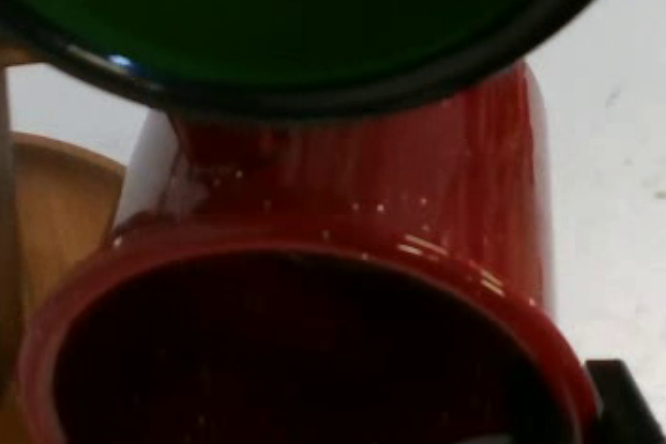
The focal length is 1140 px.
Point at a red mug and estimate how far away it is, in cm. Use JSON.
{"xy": [306, 310], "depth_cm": 23.1}
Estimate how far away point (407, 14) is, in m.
0.133
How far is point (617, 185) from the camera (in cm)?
39.5
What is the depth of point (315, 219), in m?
0.147
